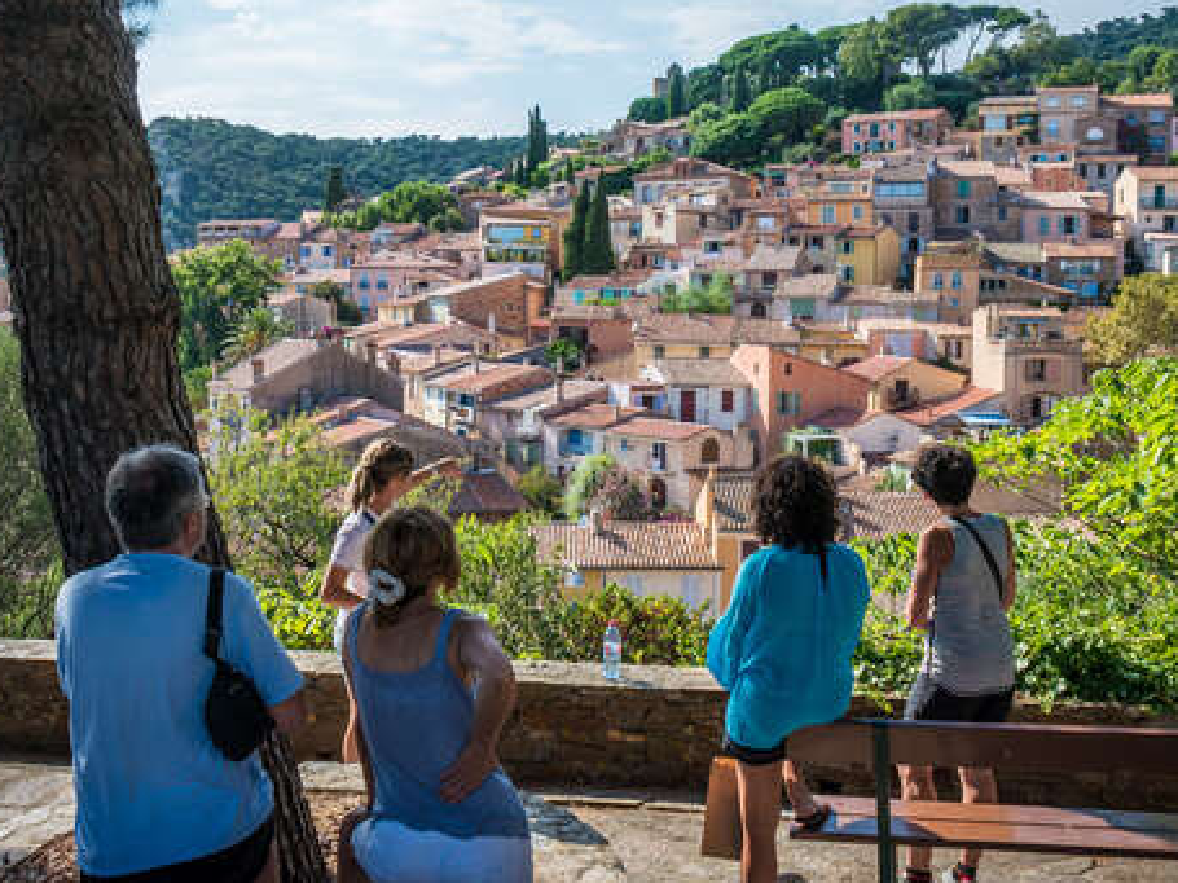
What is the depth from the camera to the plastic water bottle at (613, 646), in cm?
437.7
